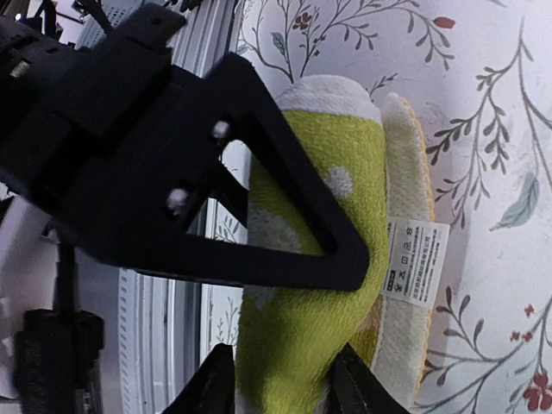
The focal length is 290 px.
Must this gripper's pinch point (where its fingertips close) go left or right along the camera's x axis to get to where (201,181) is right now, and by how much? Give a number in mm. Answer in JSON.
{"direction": "left", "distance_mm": 20}

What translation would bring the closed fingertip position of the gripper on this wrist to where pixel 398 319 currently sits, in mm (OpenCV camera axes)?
(45, -8, 7)

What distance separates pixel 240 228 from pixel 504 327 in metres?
0.146

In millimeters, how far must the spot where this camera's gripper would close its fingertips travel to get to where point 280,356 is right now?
7

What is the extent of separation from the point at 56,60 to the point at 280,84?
130mm

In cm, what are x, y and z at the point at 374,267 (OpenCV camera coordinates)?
(3.3, 2.1, 9.5)

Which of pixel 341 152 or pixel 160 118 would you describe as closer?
pixel 160 118

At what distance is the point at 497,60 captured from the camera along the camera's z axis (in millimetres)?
90

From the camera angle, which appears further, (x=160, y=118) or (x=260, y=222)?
(x=260, y=222)

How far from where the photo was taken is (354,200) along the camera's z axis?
0.315 feet

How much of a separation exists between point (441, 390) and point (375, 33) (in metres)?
0.171

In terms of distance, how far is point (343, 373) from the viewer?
7.7 cm

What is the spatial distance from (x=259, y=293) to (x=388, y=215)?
0.193ft

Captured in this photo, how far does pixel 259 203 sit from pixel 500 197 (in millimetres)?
90

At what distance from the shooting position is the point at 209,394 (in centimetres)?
6.5

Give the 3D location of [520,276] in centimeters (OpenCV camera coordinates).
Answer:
(8.7, 2.5, 7.8)

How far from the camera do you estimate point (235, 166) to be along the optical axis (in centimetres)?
18.8

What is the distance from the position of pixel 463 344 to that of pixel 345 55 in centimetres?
14.9

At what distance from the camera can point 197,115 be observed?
6.7cm

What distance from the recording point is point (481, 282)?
87 mm

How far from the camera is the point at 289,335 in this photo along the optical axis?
0.287ft

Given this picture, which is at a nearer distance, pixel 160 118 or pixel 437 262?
pixel 160 118

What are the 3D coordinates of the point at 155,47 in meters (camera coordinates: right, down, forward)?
(-0.030, -0.039, 0.062)

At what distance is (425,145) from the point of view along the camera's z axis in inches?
4.33

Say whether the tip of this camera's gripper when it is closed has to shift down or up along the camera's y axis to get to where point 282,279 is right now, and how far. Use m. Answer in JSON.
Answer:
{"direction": "up", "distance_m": 0.033}
